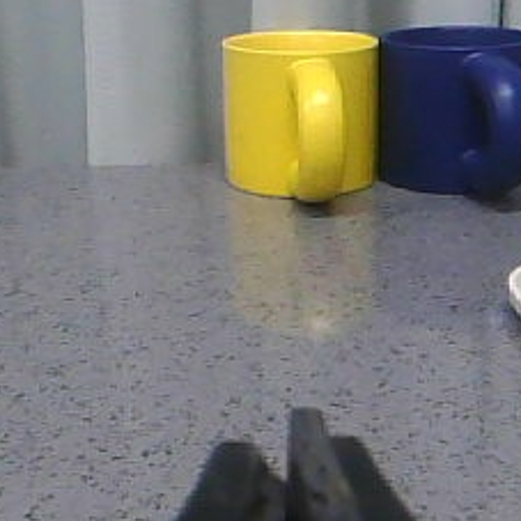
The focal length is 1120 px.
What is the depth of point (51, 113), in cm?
71.8
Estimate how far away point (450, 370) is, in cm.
39.9
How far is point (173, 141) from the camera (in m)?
0.704
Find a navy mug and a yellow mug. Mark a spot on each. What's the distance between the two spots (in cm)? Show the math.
Navy mug: pixel (455, 86), depth ≈ 59.4 cm
Yellow mug: pixel (297, 86), depth ≈ 58.0 cm
Offset across the image ≈ 8.4 cm
Depth offset = 59.4 - 58.0 = 1.4 cm
Straight-line distance = √(offset across the image² + depth offset²) = √(8.4² + 1.4²) = 8.5 cm
